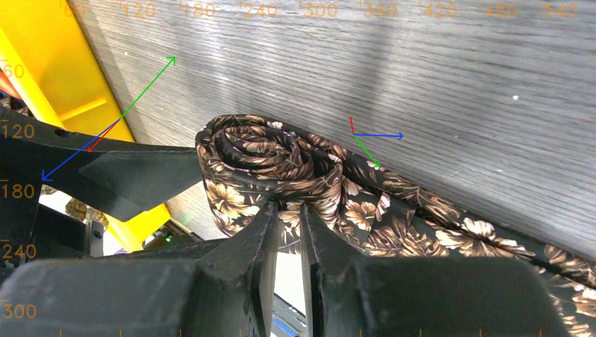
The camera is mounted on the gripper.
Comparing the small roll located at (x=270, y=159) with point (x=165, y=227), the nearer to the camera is the small roll located at (x=270, y=159).
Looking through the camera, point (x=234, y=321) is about 6 cm away.
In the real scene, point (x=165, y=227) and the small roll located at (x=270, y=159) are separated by 31 cm, point to point.
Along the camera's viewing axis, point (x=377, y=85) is 11 cm out.
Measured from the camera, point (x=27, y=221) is 14 cm away.
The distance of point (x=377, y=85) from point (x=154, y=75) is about 17 cm.
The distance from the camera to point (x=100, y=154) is 15 cm.
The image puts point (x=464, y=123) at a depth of 10 cm.
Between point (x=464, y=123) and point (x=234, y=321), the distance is 9 cm.
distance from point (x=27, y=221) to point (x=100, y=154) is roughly 4 cm
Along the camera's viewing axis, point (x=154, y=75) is 21 cm out.
